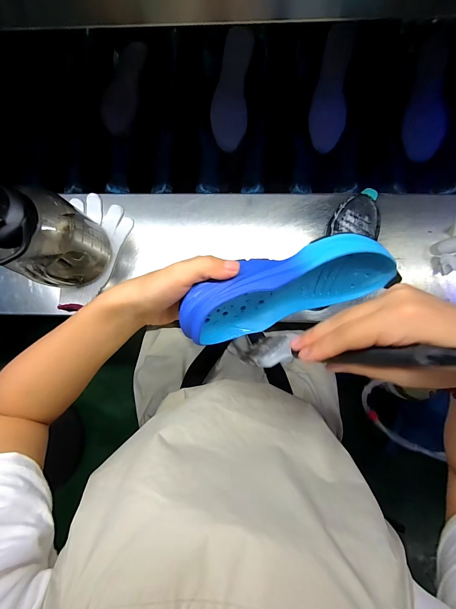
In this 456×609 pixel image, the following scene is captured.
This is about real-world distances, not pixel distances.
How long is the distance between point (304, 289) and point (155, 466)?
8.52 inches

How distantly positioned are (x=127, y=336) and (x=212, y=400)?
0.114 meters

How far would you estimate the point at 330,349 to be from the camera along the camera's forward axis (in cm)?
19.9

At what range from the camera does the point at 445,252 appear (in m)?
0.509

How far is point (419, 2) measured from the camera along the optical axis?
438 mm

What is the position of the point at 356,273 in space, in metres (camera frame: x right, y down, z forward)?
(0.144, -0.034, 0.324)

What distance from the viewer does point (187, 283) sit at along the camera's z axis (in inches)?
9.20

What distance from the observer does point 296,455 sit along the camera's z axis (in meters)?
0.288

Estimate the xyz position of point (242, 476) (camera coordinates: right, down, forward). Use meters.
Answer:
(0.011, 0.138, 0.233)

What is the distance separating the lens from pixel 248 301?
28.0 cm

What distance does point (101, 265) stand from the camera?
53.3 cm

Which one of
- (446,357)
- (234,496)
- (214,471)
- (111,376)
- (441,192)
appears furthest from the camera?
(111,376)

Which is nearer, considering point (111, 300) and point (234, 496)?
point (234, 496)

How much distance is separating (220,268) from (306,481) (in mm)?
199

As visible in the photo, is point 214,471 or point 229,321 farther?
point 229,321

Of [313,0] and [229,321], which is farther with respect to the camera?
[313,0]

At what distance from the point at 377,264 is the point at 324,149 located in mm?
390

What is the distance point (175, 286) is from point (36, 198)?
29.9 centimetres

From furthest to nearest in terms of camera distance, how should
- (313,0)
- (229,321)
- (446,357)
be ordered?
(313,0), (229,321), (446,357)

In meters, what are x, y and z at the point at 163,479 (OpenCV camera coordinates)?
(-0.046, 0.125, 0.208)

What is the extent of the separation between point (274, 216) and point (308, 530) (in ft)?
1.545

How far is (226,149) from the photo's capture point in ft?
1.988

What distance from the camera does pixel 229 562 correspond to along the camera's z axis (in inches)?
6.58
